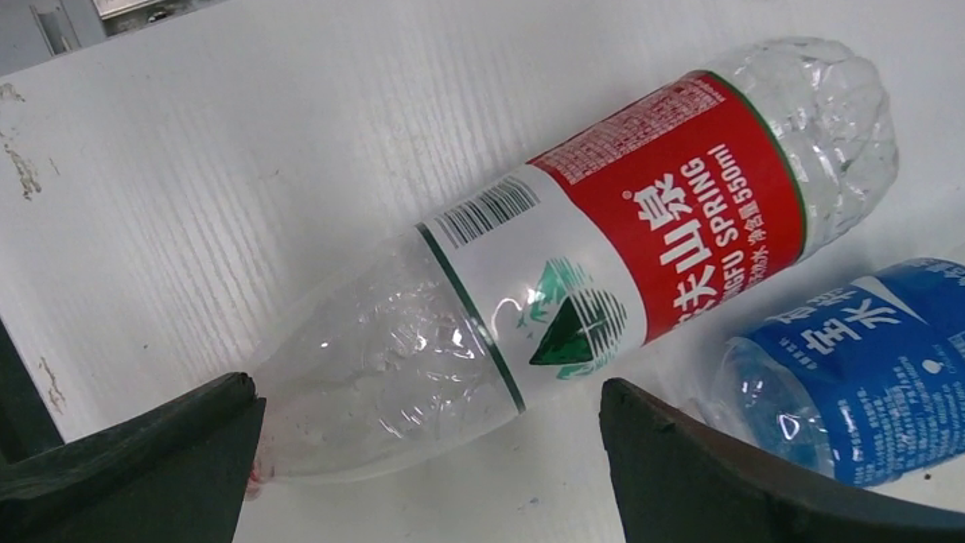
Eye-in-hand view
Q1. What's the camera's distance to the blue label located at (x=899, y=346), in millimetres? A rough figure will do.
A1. 170

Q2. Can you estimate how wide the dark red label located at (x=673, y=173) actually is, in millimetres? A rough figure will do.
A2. 51

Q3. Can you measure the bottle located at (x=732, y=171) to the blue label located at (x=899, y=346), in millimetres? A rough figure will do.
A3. 79

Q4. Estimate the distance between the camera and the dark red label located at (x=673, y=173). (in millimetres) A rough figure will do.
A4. 148

